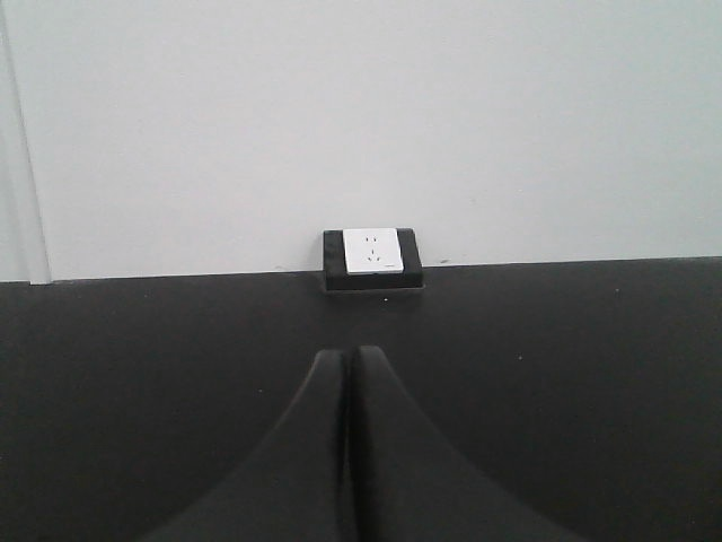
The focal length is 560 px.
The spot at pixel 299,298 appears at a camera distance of eighty centimetres.
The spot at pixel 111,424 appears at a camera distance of fifty-three centimetres.
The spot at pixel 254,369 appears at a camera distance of sixty-two centimetres.
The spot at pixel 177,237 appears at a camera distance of eighty-seven centimetres.
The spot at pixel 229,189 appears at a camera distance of eighty-six centimetres.
